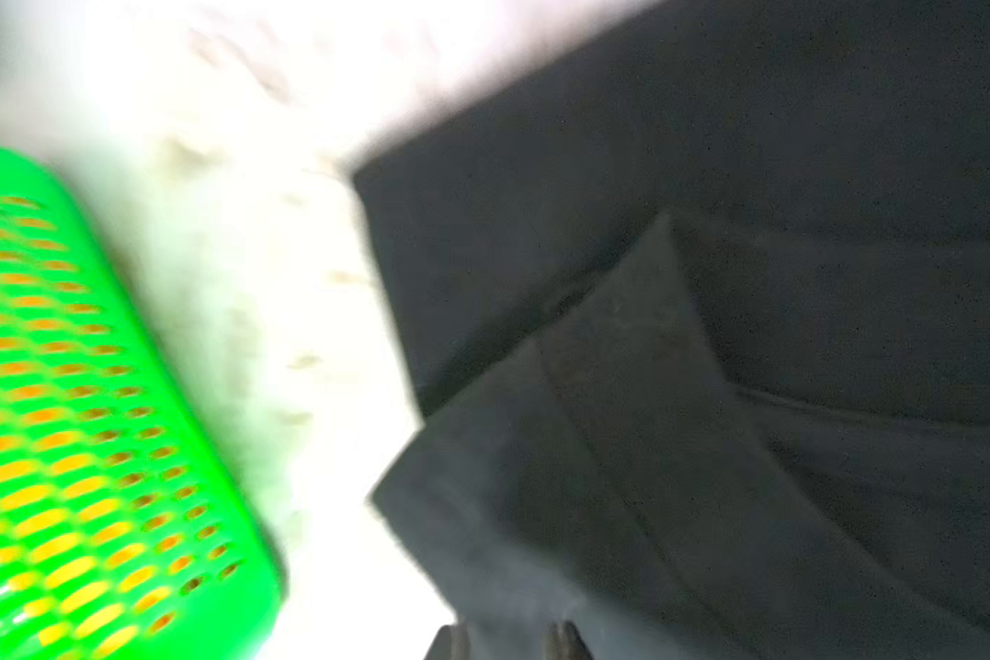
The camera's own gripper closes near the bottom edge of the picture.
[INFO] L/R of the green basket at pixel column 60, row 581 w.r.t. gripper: Left
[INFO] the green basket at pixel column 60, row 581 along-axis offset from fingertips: 27 mm
